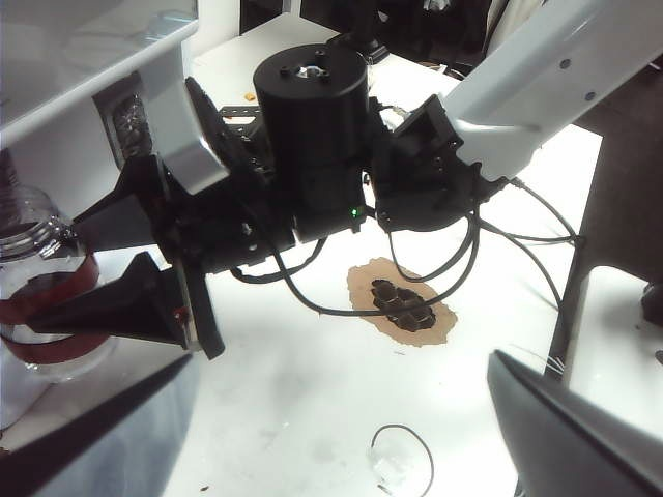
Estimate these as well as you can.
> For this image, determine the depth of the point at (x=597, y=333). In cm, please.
47.9 centimeters.
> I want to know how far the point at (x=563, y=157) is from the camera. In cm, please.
68.7 centimeters.
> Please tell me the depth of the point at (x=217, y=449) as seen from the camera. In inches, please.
14.1 inches.
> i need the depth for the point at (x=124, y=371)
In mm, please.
384 millimeters.
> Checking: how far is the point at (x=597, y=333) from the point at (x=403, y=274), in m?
0.203 meters.
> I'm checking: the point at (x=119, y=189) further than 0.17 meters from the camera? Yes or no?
Yes.
